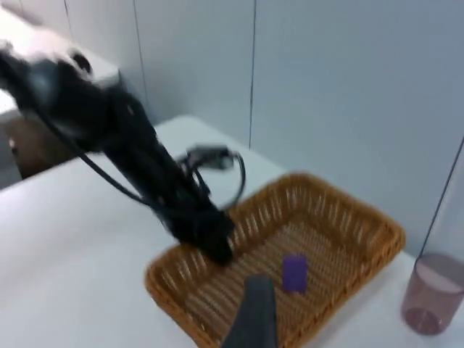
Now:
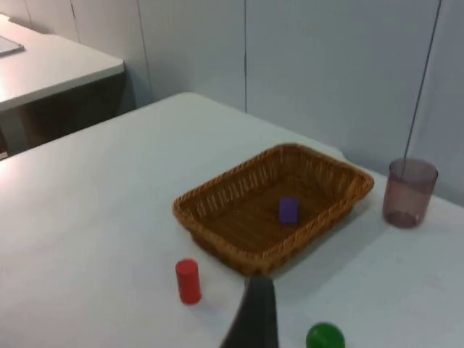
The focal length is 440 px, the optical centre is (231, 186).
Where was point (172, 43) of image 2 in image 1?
[172, 59]
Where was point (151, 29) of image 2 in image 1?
[149, 40]
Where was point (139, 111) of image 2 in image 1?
hidden
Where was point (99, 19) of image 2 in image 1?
[93, 20]
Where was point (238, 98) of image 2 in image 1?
[242, 130]
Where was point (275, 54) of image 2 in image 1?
[286, 93]
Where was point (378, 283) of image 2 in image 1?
out of view
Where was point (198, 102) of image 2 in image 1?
[196, 129]
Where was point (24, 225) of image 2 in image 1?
out of view
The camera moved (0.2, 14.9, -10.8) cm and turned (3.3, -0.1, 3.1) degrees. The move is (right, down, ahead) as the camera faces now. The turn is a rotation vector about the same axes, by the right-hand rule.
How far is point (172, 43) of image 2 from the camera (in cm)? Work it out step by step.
Same point in image 1: (172, 59)
Lens distortion: small
Without the rotation = (172, 59) rotated by (-3.3, 0.1, -3.1) degrees = (168, 89)
Parallax in y = 89 − 43 = 46 px
Pixels from centre = 89 − 186 = -97 px
Depth = (focal length × move down − pixels from centre × move ahead) ÷ parallax = (440 × 14.9 − (-97) × (-10.8)) ÷ 46 = (6556 − 1047.6) ÷ 46 = 5508.4 ÷ 46 = 119.7 cm
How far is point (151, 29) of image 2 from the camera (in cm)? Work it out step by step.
Same point in image 1: (149, 40)
Lens distortion: small
Without the rotation = (149, 40) rotated by (-3.3, 0.1, -3.1) degrees = (144, 72)
Parallax in y = 72 − 29 = 43 px
Pixels from centre = 72 − 186 = -114 px
Depth = (focal length × move down − pixels from centre × move ahead) ÷ parallax = (440 × 14.9 − (-114) × (-10.8)) ÷ 43 = (6556 − 1231.2) ÷ 43 = 5324.8 ÷ 43 = 123.8 cm
